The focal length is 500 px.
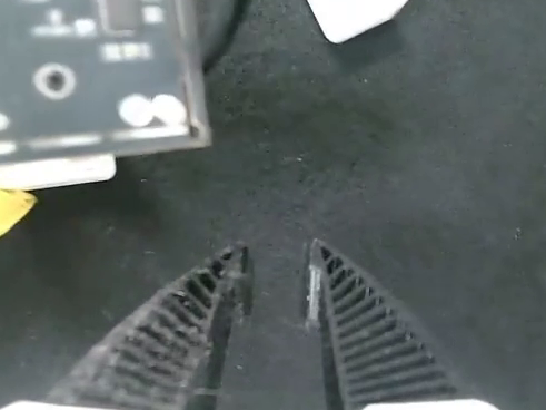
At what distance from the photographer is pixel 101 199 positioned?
18.7 cm

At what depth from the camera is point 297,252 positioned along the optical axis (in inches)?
7.69

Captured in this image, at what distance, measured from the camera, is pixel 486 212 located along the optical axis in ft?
0.666

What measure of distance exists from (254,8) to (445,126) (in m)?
0.088

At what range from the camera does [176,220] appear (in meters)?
0.190

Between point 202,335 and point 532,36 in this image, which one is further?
point 532,36

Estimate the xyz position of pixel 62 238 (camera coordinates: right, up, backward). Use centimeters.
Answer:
(-7.6, -1.2, -18.6)

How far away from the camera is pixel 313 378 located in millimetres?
198

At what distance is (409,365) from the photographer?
3.53 inches

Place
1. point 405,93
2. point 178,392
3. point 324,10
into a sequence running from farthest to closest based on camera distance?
point 405,93 > point 324,10 > point 178,392

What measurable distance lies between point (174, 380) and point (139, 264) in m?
0.107

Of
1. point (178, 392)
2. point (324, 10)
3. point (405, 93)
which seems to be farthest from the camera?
point (405, 93)

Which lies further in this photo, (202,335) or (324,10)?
(324,10)

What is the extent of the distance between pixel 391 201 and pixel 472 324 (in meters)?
0.060

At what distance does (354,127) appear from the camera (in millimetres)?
196

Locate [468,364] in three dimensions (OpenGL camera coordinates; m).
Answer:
(0.079, -0.064, -0.204)

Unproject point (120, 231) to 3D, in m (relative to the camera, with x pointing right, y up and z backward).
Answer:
(-0.056, -0.010, -0.188)

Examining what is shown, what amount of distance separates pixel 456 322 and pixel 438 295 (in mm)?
13

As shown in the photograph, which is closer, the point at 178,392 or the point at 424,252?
the point at 178,392

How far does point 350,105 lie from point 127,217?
0.095 meters

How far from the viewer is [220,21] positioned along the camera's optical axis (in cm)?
18.9

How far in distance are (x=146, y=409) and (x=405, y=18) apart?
17.2 centimetres

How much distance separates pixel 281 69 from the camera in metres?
0.192
